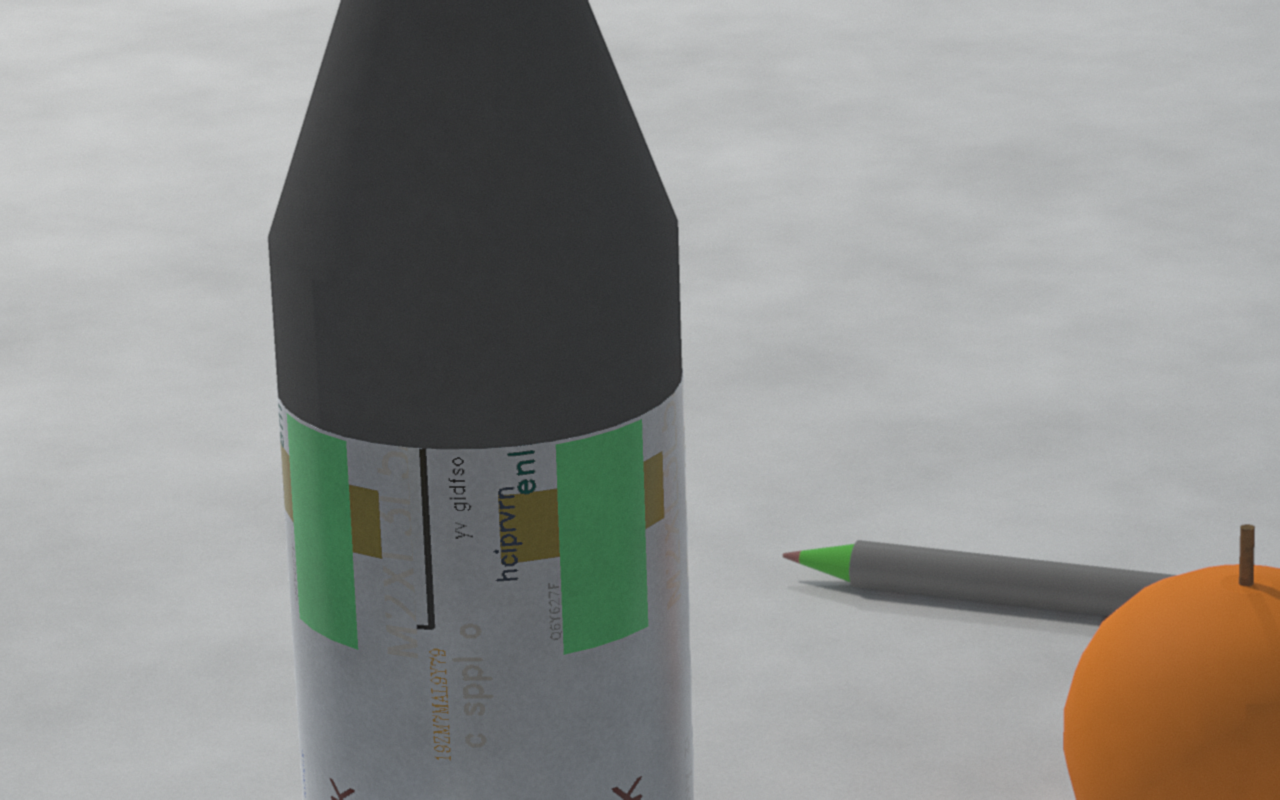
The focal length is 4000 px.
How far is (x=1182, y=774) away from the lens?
64.6 centimetres

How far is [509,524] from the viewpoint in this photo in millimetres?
567

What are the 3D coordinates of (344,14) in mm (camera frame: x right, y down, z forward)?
(-42, -55, 566)

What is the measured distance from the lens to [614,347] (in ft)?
1.86

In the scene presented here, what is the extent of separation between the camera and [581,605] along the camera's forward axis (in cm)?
57.5

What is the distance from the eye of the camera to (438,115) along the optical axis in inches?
21.86

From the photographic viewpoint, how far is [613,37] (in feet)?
3.99

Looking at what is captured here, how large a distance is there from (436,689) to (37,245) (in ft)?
1.59

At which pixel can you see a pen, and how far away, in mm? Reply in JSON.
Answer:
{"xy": [979, 576], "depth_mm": 793}

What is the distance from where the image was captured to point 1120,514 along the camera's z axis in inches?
33.09

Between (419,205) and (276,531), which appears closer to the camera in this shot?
(419,205)

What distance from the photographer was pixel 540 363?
0.56 m

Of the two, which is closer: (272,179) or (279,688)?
(279,688)

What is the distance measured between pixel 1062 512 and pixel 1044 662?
0.08 m

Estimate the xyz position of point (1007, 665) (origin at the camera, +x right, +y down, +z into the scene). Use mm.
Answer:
(71, 51, 769)

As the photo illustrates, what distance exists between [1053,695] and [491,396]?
0.23 meters

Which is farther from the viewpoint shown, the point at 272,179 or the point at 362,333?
the point at 272,179

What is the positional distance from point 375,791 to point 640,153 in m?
0.10
